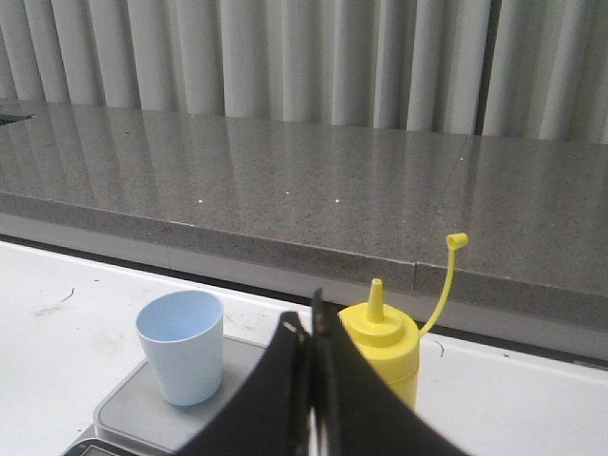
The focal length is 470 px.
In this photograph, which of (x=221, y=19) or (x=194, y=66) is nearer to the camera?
(x=221, y=19)

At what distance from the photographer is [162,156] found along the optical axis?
0.953 metres

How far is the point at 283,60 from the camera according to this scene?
117.7 centimetres

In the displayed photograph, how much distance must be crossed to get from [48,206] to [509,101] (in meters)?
0.933

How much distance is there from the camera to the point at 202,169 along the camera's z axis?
87.1 centimetres

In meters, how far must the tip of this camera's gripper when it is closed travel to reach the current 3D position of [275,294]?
0.540

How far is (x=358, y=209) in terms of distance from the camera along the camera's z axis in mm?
690

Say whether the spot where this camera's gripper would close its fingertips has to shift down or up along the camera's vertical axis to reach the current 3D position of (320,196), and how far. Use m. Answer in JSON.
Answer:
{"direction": "up", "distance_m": 0.065}

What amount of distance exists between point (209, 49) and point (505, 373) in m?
1.100

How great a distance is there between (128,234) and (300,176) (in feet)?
0.991

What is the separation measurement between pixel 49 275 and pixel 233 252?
0.304 meters

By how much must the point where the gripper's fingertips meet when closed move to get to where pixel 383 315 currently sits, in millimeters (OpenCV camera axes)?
(53, 35, 201)

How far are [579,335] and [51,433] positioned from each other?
1.804 ft

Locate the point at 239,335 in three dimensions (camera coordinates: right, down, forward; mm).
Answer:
(-76, 146, 577)

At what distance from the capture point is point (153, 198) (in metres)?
0.746

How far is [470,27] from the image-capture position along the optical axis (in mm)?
995

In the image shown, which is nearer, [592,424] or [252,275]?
[592,424]

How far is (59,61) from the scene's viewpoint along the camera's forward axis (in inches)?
56.31

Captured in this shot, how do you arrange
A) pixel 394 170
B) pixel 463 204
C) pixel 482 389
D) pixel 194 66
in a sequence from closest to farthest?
pixel 482 389
pixel 463 204
pixel 394 170
pixel 194 66

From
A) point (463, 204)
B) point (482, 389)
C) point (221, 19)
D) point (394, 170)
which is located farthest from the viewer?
point (221, 19)

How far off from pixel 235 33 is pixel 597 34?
80.6 cm

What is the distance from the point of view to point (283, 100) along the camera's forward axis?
48.32 inches

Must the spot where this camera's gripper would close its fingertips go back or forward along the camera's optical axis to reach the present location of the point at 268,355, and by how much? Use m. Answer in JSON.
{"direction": "back", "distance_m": 0.027}

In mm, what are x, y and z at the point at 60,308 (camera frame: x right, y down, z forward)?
(-327, 123, 639)

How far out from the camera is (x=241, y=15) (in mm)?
1179

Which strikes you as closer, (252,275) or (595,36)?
(252,275)

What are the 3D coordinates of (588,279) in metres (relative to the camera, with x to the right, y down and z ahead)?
(0.305, 0.066, 0.502)
